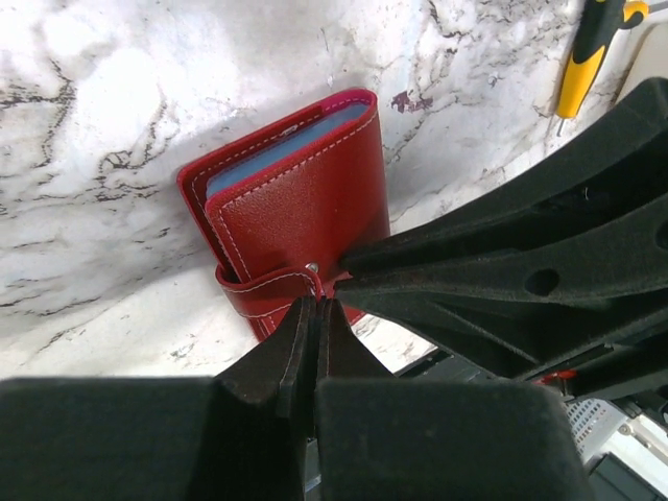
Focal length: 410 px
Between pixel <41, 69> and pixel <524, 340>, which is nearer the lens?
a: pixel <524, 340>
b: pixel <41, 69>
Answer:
b
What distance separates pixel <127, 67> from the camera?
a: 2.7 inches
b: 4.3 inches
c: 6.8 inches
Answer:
b
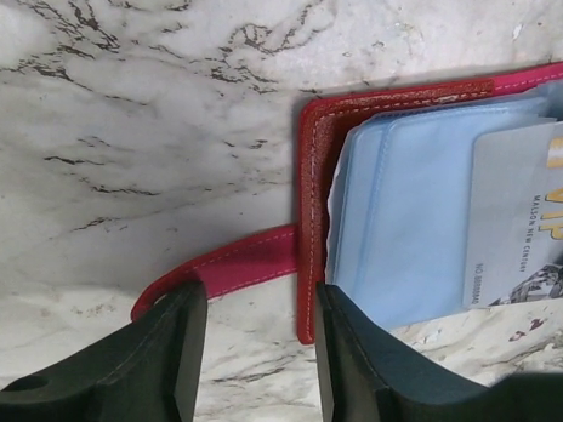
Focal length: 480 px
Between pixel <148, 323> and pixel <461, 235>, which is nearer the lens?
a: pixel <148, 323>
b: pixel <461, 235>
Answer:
a
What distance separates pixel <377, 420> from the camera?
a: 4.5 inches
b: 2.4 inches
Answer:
b
